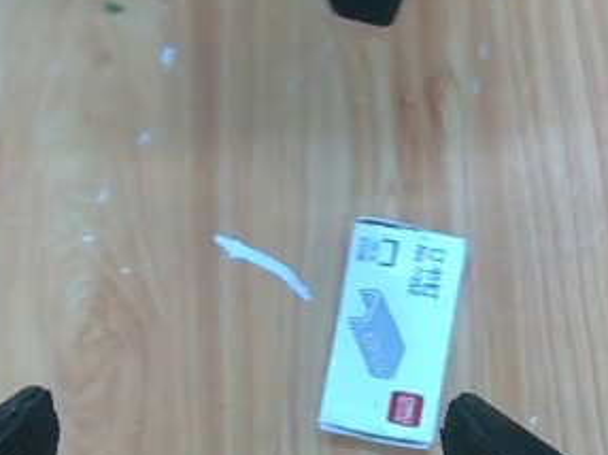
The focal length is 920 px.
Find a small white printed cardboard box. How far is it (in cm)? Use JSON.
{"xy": [402, 279], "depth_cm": 23.8}
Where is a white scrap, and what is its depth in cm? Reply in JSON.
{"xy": [239, 249], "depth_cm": 26.9}
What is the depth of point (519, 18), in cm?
25.3
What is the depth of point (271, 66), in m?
0.272
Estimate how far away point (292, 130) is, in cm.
26.8
